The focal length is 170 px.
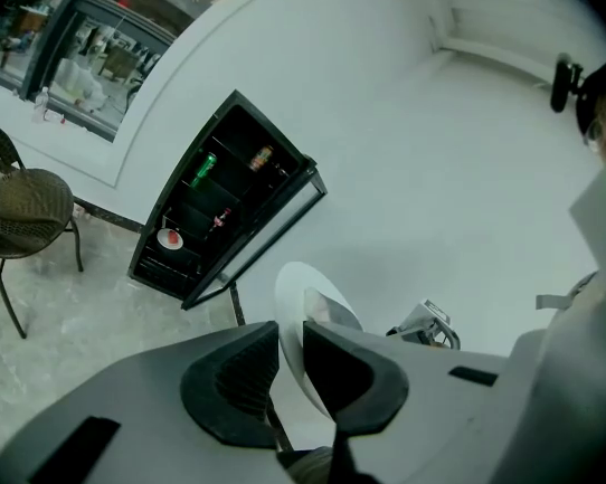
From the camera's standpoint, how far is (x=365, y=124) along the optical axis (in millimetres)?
897

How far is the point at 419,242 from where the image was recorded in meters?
0.62

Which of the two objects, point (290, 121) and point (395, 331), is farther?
point (290, 121)

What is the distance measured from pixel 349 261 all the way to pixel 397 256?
8.30 inches

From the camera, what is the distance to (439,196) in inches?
23.75

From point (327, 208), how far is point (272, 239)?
0.38 m

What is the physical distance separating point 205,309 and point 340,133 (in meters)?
1.37

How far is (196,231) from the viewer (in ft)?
2.92

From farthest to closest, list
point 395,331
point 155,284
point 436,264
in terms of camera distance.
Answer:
point 155,284, point 436,264, point 395,331

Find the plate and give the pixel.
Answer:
[304, 305]

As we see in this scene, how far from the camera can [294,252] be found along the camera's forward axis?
37.62 inches

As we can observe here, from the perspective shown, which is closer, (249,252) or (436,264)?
(436,264)

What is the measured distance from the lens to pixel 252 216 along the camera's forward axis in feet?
2.17

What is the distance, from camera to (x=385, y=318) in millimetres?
610

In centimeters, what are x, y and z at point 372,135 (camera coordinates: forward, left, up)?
(85.0, -40.8, 60.5)

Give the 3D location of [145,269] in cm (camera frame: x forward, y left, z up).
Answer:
(68.7, 83.8, -15.2)

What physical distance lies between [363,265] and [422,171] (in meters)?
0.51

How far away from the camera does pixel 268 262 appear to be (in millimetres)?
1048
